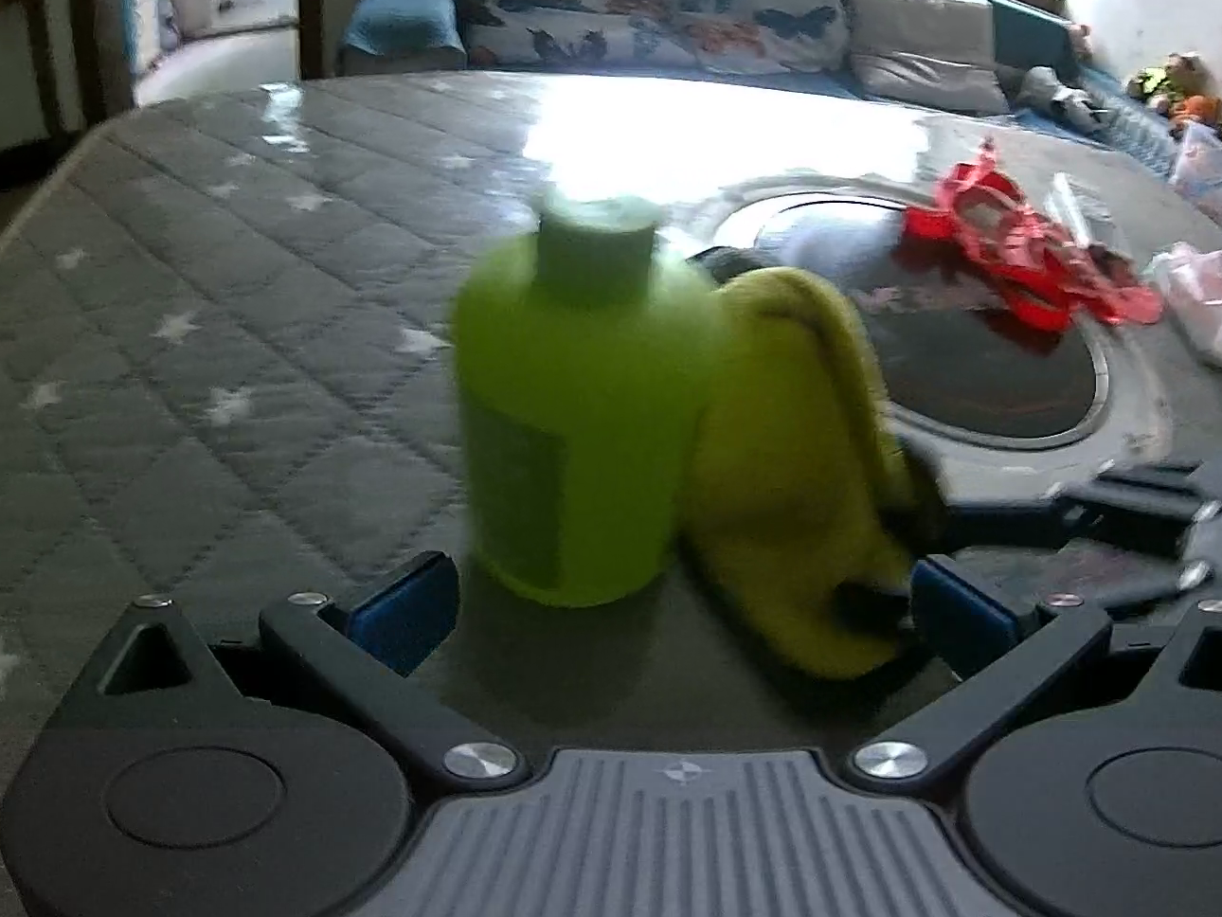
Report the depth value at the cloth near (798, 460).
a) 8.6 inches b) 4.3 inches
a)
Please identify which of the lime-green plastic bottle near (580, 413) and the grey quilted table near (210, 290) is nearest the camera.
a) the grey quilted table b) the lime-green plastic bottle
b)
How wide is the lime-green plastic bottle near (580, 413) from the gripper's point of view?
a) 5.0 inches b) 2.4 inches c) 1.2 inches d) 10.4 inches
b)
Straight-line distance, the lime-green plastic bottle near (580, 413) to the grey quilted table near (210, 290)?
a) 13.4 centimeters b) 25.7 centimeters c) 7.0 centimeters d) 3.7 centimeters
b)
